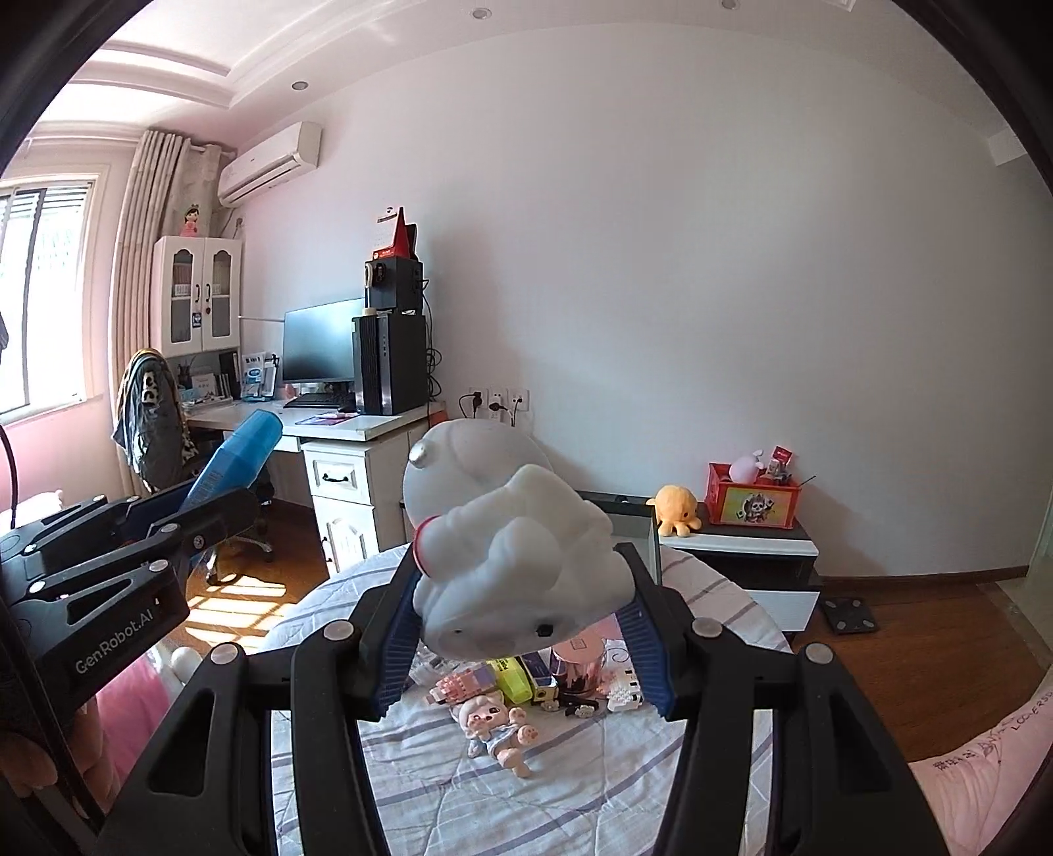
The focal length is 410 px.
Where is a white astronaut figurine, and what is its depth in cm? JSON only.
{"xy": [517, 560], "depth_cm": 7.4}
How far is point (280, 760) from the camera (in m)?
0.20
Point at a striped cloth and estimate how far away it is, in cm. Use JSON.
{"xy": [593, 795], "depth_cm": 20.4}
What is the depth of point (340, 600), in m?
0.42
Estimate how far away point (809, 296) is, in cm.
115.6
